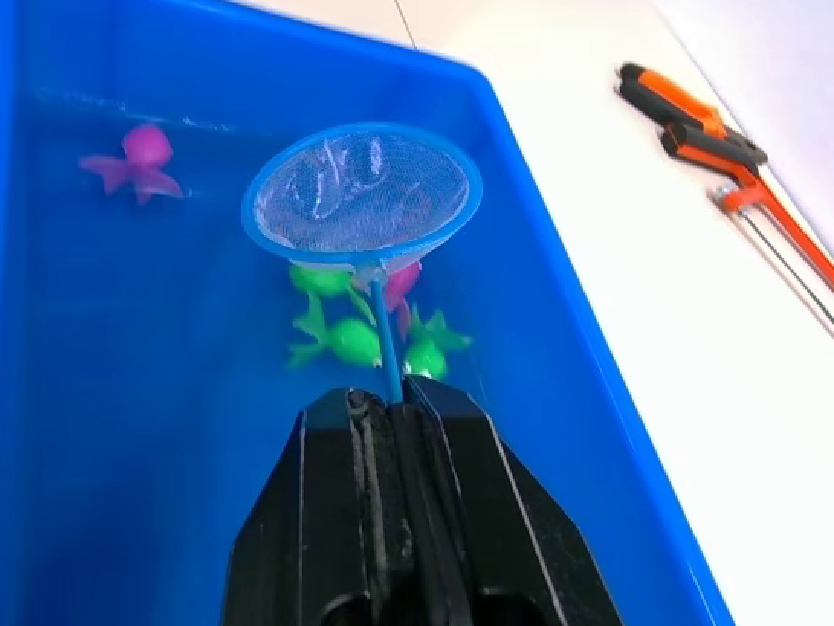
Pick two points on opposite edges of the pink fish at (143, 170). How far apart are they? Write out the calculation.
True size ≈ 2.8 cm
Endpoints: (105, 193), (171, 154)
Size in the image = √((171 - 105)² + (193 - 154)²) = 77 px
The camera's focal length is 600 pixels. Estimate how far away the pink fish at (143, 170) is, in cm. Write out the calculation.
Distance = focal length · true size / size in the image = 600 · 2.8 / 77 = 21.8 cm
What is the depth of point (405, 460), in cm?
7.0
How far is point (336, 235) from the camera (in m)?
0.190
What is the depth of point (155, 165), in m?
0.223
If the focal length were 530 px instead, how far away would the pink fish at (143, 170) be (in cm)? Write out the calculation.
Distance = focal length · true size / size in the image = 530 · 2.8 / 77 = 19.3 cm
